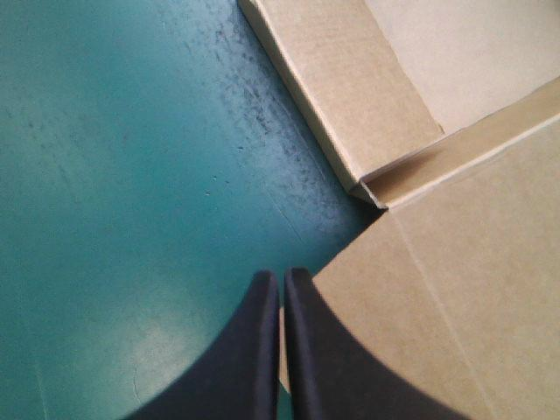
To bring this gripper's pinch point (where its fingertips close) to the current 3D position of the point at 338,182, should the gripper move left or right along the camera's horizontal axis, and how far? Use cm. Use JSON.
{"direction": "right", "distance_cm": 4.6}

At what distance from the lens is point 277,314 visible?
0.321ft

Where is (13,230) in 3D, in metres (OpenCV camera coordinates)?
(-0.208, 0.033, 0.346)

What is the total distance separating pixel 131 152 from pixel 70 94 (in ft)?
0.234

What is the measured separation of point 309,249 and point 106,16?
253 millimetres

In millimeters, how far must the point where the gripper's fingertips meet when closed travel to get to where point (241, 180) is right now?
224

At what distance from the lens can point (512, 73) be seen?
1.070 ft

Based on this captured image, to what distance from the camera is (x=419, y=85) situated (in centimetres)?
33.3

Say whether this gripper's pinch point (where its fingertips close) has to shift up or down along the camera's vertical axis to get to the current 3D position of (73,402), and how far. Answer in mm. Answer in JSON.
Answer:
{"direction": "down", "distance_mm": 132}

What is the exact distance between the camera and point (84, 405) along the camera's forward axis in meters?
0.333

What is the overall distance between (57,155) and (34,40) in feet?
0.329

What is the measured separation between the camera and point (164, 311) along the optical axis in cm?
33.9

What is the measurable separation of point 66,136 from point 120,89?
0.057 meters

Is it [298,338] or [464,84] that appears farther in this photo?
[464,84]

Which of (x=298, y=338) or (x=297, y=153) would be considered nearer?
(x=298, y=338)

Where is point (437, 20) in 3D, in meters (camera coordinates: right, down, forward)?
(0.123, -0.129, 0.336)

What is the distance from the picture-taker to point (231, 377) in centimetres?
6.9

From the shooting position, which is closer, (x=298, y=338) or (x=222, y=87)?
(x=298, y=338)

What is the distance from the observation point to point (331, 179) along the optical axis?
334mm

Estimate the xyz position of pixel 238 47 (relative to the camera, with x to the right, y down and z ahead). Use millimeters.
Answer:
(-30, -112, 345)

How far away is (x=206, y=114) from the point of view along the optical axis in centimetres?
34.4

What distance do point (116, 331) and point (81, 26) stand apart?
24.8 centimetres

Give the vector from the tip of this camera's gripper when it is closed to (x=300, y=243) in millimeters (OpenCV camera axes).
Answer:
(17, 11, 210)

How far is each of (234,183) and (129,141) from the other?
3.57 inches

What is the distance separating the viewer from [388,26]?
0.339 meters
